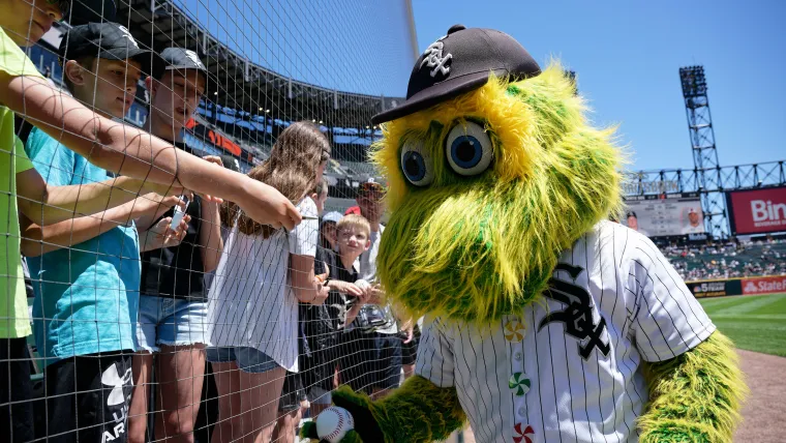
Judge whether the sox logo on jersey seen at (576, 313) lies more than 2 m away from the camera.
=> no
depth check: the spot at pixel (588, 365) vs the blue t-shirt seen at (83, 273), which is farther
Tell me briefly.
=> That's the blue t-shirt seen at (83, 273).
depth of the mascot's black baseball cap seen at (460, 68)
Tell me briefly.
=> That's 1.58 m.
